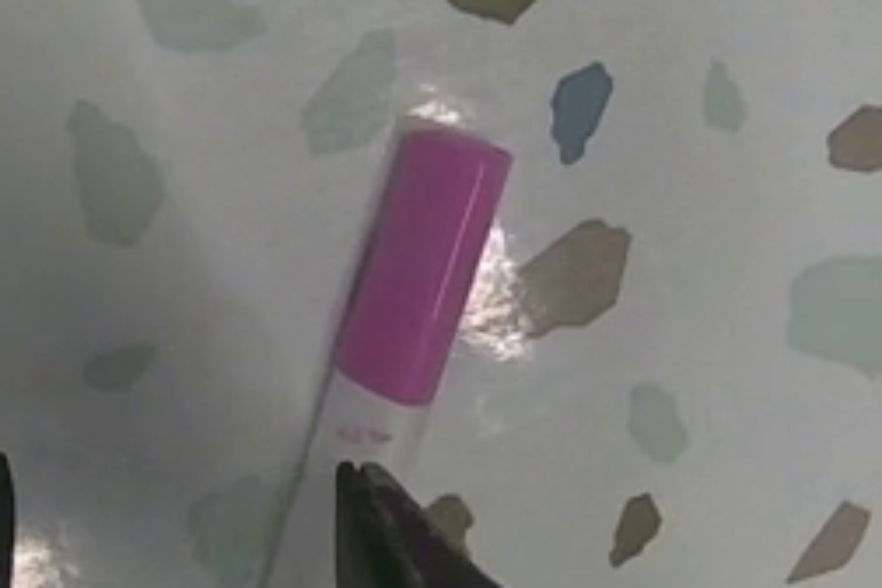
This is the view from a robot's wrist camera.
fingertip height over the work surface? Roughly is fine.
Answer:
18mm
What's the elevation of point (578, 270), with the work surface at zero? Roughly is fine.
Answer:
0mm
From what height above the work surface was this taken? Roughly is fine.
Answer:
155mm
